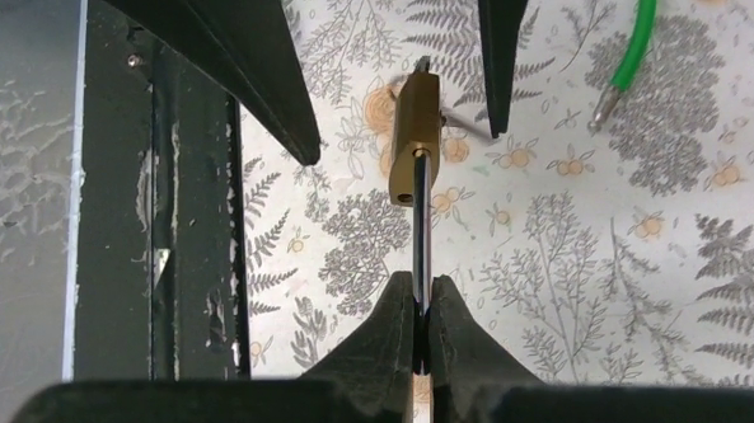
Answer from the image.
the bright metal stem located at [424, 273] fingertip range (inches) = 0.7
